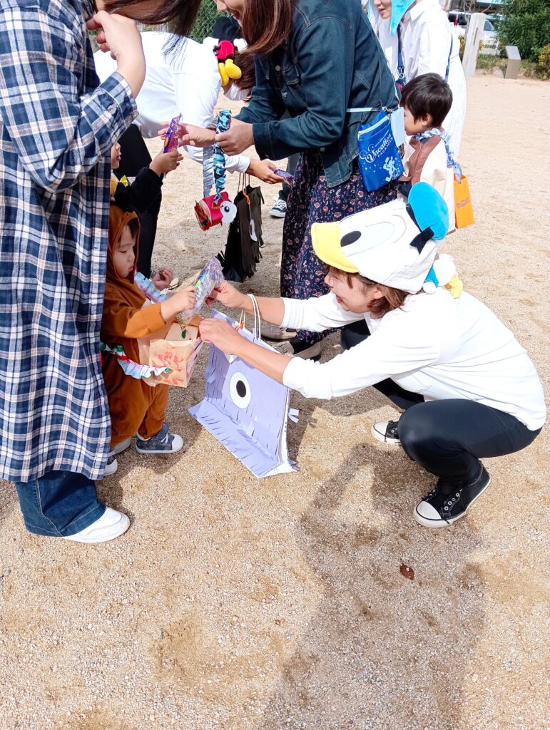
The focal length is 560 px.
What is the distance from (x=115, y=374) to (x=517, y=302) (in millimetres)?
2947

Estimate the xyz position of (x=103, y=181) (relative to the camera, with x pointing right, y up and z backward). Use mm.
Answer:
(-455, 488, -1488)

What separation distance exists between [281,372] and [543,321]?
8.28 ft

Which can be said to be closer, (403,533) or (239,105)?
(403,533)

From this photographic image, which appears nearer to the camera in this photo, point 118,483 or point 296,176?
point 118,483

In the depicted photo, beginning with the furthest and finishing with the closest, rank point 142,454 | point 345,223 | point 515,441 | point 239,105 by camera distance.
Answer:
point 239,105
point 142,454
point 515,441
point 345,223

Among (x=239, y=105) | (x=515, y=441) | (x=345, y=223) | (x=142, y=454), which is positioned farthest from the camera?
(x=239, y=105)

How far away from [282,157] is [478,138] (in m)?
7.23

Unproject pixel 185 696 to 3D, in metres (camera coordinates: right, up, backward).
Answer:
(-0.26, -0.96, -1.62)

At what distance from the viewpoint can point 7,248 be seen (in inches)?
54.6

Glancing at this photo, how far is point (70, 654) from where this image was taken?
1.72 metres

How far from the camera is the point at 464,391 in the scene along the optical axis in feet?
6.56

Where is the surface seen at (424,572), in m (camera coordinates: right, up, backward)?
(0.53, -0.74, -2.00)

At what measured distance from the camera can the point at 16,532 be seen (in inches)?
82.0

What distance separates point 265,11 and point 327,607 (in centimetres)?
201

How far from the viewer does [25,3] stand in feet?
3.80

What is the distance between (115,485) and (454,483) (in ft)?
4.44

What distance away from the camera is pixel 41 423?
5.38 feet

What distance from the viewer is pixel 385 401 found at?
2.91 meters

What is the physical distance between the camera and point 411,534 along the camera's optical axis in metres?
2.15

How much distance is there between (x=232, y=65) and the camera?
6.91 ft

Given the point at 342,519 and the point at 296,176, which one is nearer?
the point at 342,519

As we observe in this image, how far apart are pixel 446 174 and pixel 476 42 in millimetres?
14487
